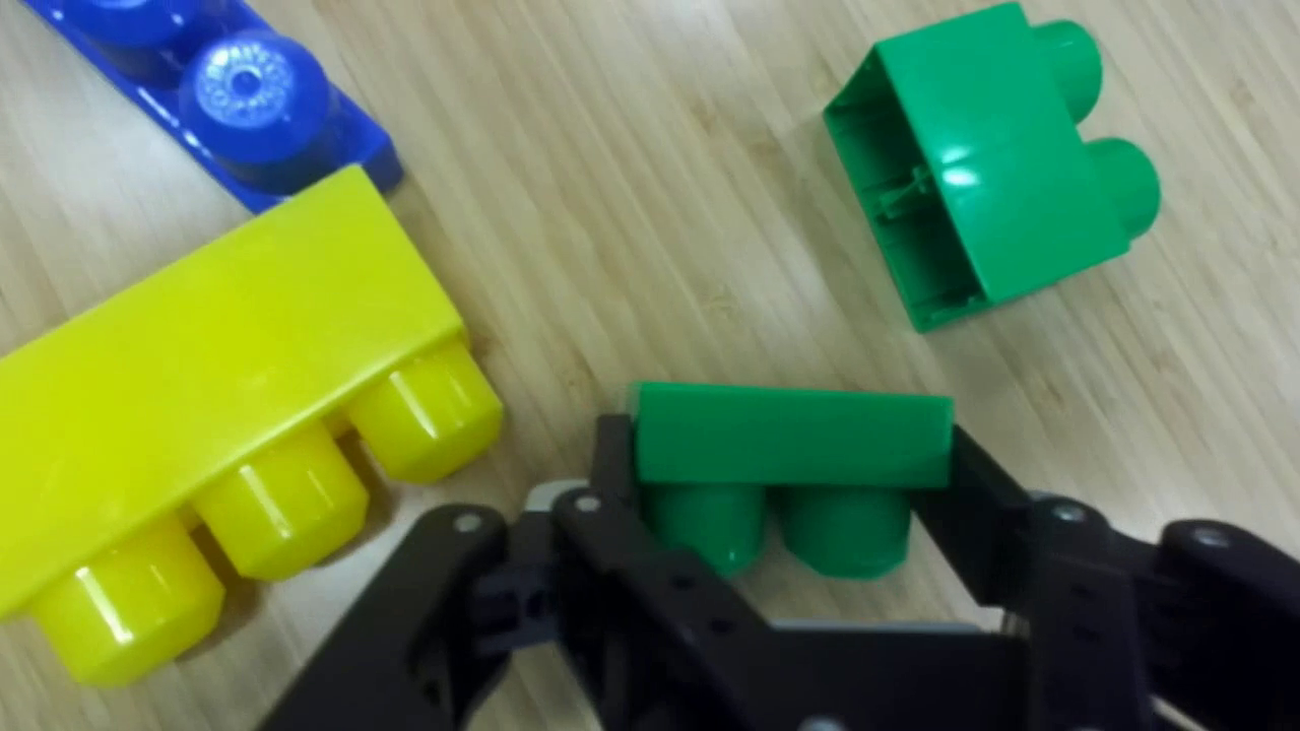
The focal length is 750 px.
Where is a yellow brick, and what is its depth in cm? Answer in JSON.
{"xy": [234, 335], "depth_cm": 13.5}
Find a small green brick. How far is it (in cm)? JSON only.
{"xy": [792, 437], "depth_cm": 14.6}
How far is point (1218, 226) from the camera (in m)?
0.204
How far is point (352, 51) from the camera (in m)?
0.177
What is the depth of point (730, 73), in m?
0.191
